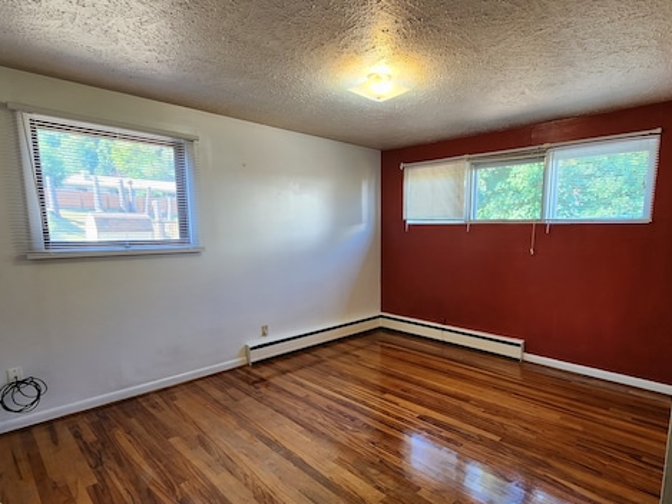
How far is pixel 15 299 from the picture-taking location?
2.60 metres

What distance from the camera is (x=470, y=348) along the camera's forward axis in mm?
3741

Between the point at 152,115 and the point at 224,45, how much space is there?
126 cm

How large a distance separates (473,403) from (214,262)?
8.15ft

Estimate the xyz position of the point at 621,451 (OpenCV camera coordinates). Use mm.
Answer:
(1695, 1188, 1855)

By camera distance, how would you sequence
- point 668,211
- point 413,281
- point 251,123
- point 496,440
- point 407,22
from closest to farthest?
point 407,22 < point 496,440 < point 668,211 < point 251,123 < point 413,281

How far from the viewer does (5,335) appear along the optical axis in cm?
256

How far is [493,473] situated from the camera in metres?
1.79

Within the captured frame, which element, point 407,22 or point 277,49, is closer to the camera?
point 407,22

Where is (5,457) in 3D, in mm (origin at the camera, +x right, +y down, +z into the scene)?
(-1861, 1194, 2274)

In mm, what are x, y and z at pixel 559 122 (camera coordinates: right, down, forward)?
(1980, -1130, 3041)

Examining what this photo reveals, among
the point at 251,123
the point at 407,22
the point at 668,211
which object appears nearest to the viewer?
the point at 407,22

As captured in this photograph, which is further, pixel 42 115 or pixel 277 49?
pixel 42 115

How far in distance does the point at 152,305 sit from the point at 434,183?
299cm

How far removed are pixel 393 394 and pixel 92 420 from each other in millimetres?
2121

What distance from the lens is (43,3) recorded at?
5.98 ft

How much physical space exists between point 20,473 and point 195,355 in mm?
1321

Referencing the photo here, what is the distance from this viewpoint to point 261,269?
370 centimetres

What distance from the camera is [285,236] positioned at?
3859mm

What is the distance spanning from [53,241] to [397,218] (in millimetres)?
3223

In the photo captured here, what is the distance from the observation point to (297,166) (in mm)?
3912

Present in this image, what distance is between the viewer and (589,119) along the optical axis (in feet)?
9.41

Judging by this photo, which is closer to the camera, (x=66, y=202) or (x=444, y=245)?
(x=66, y=202)
